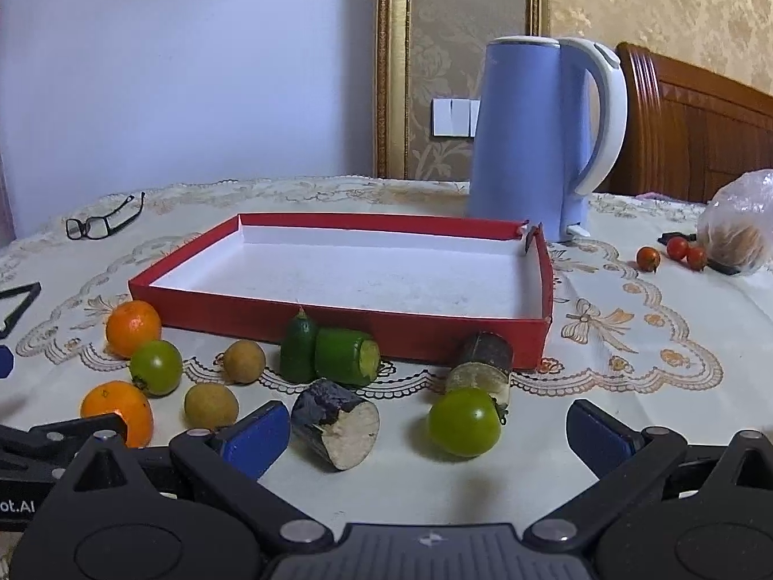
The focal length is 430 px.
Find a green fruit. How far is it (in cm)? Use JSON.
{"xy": [464, 423], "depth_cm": 18.9}
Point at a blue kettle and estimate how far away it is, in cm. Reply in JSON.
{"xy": [537, 164], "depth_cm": 43.4}
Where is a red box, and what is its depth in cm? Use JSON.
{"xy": [420, 283], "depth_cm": 35.9}
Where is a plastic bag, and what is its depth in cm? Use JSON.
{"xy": [741, 226], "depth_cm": 36.7}
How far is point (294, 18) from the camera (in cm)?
84.8
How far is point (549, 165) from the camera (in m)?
0.43
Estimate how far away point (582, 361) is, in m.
0.27
